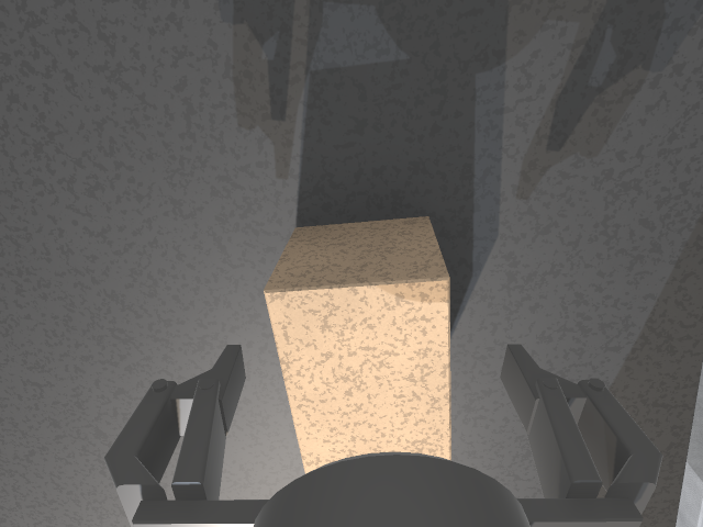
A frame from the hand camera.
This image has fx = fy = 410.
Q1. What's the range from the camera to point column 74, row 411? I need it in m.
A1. 0.261m

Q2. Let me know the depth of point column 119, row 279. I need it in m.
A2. 0.218m

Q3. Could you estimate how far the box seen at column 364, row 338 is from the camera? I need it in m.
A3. 0.148m

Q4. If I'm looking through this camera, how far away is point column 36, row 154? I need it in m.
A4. 0.191m

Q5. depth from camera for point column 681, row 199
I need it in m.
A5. 0.184m

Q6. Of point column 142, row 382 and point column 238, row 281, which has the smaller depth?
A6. point column 238, row 281

